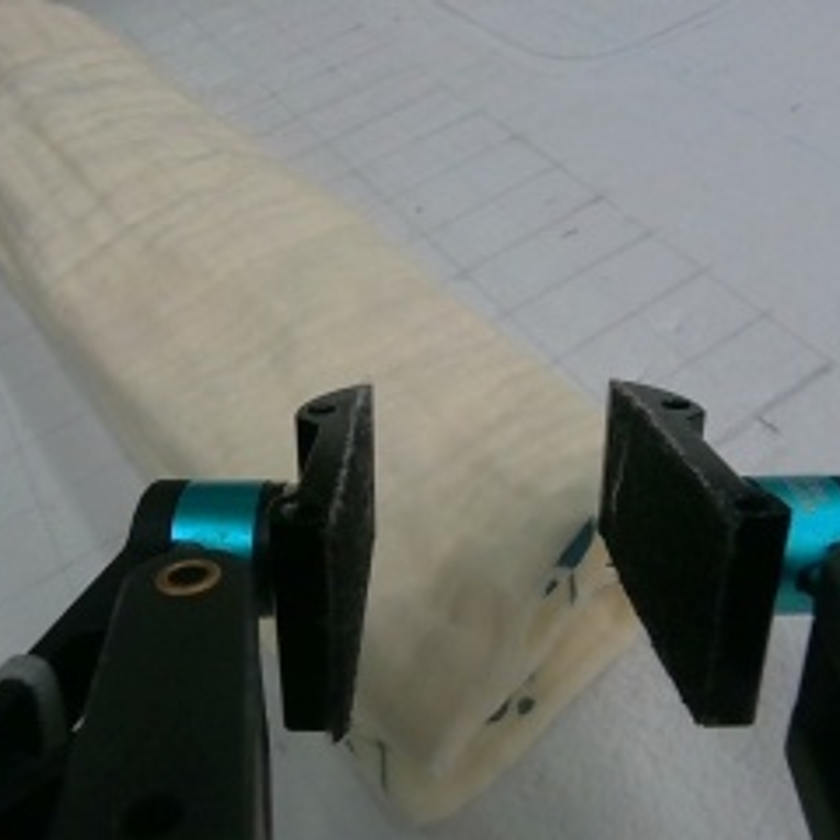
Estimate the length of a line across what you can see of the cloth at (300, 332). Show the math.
Real size ≈ 8.1 cm
Opposite edges: (135, 457), (401, 257)
Size in the image = sqrt((401 - 135)^2 + (457 - 257)^2) = 333 px
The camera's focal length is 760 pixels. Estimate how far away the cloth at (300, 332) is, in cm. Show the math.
Distance = focal length * real size / size in the image = 760 * 8.1 / 333 = 18.5 cm
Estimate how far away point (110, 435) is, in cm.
18.4
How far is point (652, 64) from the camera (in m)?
0.25
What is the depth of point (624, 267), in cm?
19.7
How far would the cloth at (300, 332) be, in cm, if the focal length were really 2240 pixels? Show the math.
Distance = focal length * real size / size in the image = 2240 * 8.1 / 333 = 54.5 cm
